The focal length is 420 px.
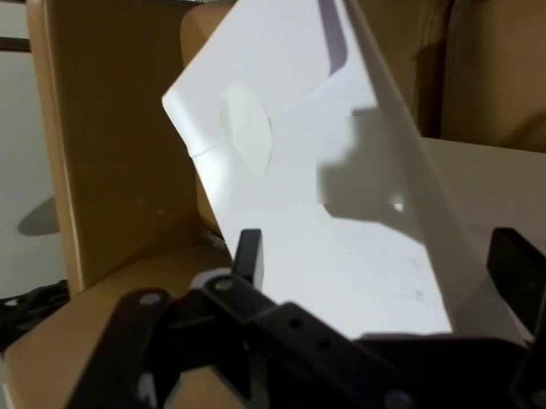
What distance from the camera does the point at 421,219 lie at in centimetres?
13.2

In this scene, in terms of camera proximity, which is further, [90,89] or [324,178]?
[90,89]

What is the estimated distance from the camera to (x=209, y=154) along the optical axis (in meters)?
0.292

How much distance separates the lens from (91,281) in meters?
0.909

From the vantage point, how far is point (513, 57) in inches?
15.96

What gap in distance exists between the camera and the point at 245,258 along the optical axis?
0.134 m

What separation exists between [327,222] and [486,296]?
70 millimetres

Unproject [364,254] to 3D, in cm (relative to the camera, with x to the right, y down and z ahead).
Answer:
(3.7, 2.0, 16.8)

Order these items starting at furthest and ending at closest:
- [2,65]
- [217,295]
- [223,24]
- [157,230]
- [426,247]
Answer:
[2,65], [157,230], [223,24], [426,247], [217,295]

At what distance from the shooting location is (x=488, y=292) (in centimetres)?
14.0

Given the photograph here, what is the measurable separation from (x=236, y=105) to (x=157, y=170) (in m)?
0.745

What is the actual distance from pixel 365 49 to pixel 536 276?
8.8 cm

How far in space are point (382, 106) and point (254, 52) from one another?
0.277 ft

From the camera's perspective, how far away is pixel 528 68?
0.394 metres

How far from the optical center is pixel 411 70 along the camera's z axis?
499 millimetres

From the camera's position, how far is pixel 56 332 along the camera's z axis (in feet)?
2.542

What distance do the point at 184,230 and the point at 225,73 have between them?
827 mm

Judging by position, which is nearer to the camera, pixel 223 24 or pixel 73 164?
pixel 223 24

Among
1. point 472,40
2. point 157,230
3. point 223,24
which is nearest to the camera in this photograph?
point 223,24

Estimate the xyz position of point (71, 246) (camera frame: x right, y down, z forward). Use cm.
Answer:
(-41.4, 8.6, 89.1)

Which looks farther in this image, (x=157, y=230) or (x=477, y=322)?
(x=157, y=230)

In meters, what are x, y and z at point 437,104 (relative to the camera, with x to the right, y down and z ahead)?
(0.202, -0.124, 0.504)

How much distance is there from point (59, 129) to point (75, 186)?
11.1 cm
